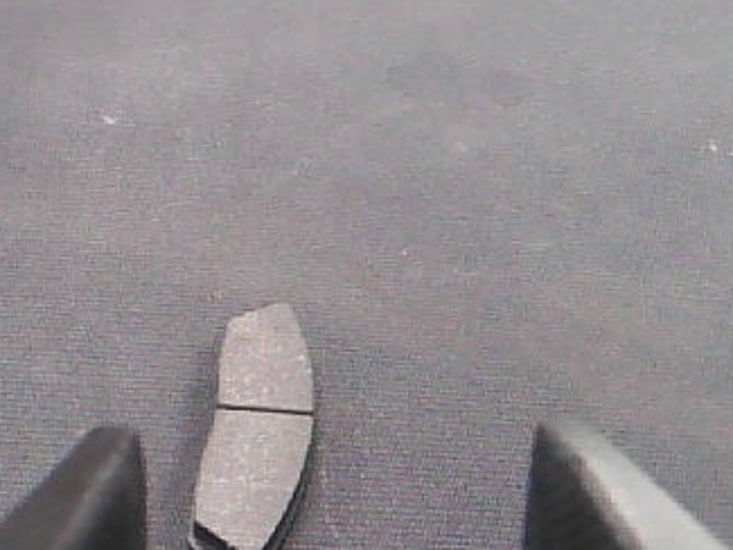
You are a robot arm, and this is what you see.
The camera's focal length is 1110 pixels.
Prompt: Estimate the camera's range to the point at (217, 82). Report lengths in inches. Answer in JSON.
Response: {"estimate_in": 20.3}

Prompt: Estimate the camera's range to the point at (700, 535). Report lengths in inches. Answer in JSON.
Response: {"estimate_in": 3.6}

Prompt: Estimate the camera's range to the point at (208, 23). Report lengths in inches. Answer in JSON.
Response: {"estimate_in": 21.6}

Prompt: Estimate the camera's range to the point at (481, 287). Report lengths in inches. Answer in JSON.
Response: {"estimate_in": 17.2}

